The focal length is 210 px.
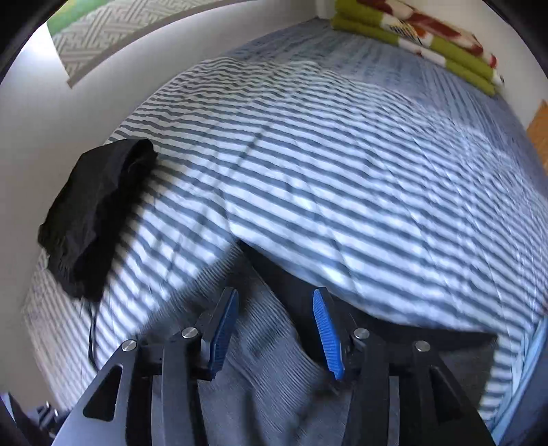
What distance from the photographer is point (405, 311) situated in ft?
0.604

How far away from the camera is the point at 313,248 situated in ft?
0.737

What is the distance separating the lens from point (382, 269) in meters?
0.206

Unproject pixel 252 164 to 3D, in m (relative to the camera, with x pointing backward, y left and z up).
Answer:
(-0.280, 0.029, 0.101)

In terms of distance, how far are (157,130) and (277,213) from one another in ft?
1.055

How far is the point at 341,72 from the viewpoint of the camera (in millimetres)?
406

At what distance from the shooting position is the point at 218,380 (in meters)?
0.170

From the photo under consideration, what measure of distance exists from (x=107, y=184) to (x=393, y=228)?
0.385 meters

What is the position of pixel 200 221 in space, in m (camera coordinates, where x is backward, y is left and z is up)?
(-0.250, 0.090, 0.020)

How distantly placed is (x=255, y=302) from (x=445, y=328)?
8.64 inches

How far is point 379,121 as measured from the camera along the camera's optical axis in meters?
0.304

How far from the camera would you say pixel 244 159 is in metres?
0.285

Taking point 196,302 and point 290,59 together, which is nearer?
point 196,302

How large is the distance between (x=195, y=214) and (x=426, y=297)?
29.6 cm

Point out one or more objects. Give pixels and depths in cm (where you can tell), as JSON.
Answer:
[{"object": "blankets", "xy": [421, 37]}, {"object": "black clothes", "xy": [96, 212], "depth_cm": 21.5}]

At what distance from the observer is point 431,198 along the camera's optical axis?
0.234 m

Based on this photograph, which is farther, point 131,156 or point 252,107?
point 252,107
